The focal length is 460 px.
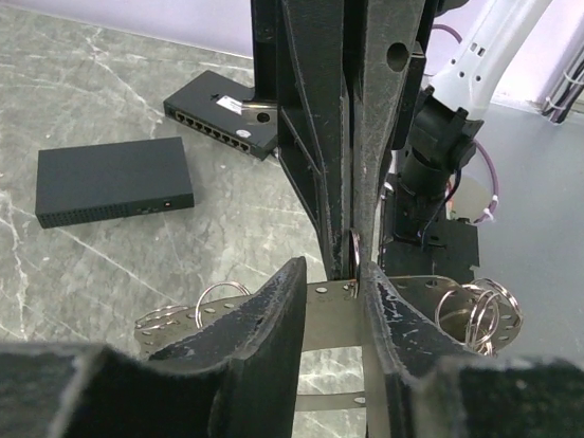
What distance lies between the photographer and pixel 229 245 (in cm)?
53.2

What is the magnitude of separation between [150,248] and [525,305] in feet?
1.43

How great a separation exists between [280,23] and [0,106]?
61.0 cm

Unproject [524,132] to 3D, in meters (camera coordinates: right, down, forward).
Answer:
(0.393, -0.147, 0.728)

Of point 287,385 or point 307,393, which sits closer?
point 287,385

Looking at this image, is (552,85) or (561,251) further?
(552,85)

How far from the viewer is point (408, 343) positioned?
79mm

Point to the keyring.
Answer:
(357,258)

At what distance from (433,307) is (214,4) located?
74.8cm

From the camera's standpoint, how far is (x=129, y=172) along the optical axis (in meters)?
0.55

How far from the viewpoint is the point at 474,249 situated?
1.819ft

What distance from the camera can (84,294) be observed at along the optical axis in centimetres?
48.2

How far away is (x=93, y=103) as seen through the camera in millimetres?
665

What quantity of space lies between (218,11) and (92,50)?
207mm

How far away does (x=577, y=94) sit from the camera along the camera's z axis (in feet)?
2.37

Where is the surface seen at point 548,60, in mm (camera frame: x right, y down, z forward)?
(441, -273, 730)

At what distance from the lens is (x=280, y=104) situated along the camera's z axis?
19.0 cm

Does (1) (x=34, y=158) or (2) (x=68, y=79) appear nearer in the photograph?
(1) (x=34, y=158)
